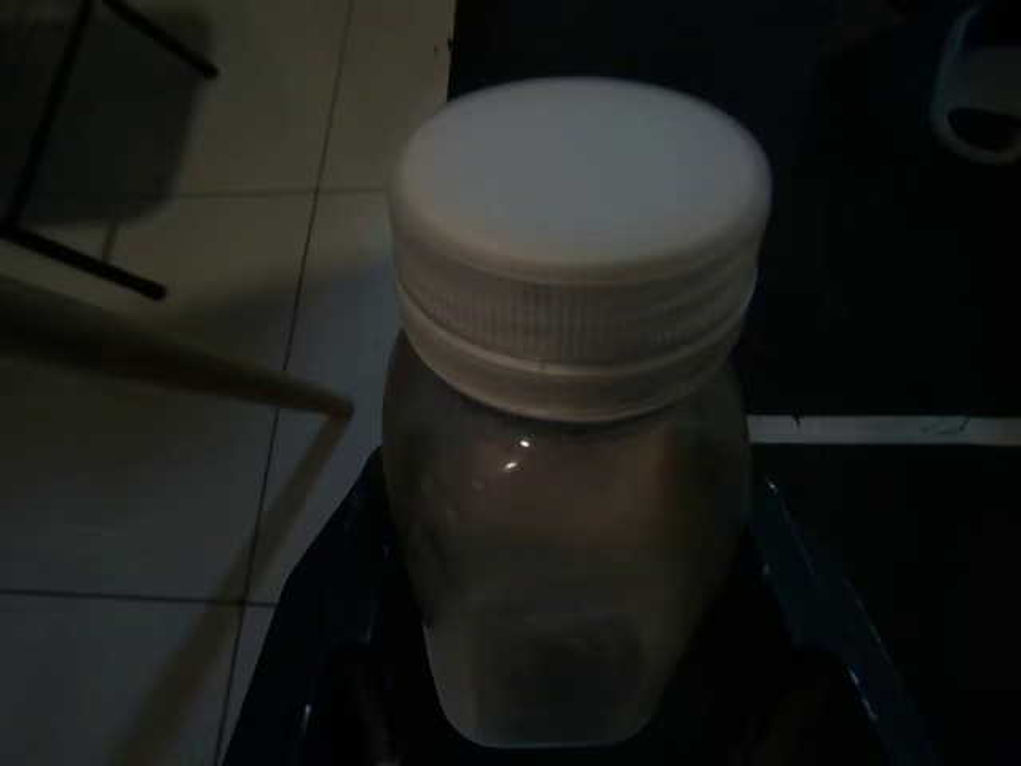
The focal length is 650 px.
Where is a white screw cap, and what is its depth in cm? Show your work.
Position in the image: (583, 209)
Endpoints: (390, 229), (757, 269)
Size in pixels = √((757 - 390)² + (269 - 229)²) = 369 px
Real size ≈ 3.4 cm
Depth = focal length × real size / size in pixels = 650 × 3.4 / 369 = 6.0 cm
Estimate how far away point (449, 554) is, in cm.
6.9
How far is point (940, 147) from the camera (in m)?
0.909
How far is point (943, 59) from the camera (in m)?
0.952
